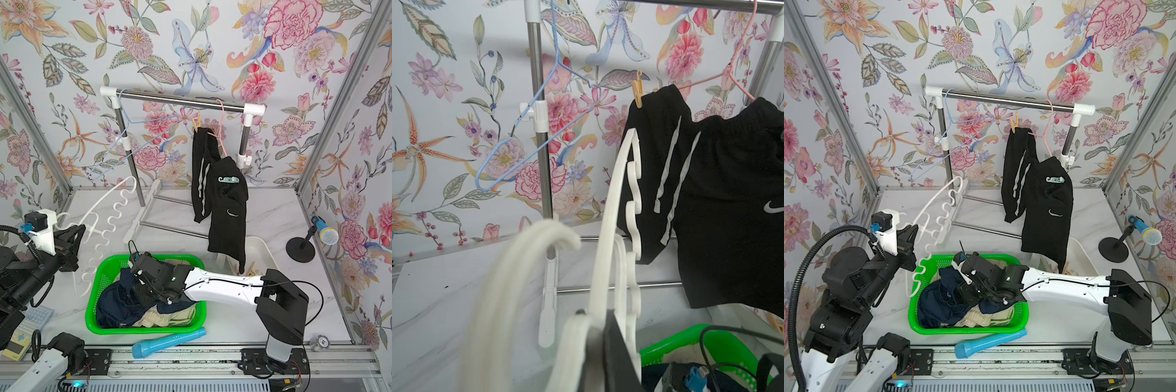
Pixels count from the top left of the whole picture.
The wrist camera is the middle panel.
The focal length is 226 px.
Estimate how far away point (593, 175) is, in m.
0.753
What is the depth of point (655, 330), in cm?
49.3
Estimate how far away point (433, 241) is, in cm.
64.5
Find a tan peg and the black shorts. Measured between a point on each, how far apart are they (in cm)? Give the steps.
Tan peg: at (639, 91), depth ~ 52.3 cm
Black shorts: at (747, 215), depth ~ 41.2 cm
Offset in the image plane ~ 31.3 cm
Depth offset = 52.3 - 41.2 = 11.1 cm
Total distance = sqrt(offset in the image plane**2 + depth offset**2) = sqrt(31.3**2 + 11.1**2) = 33.2 cm
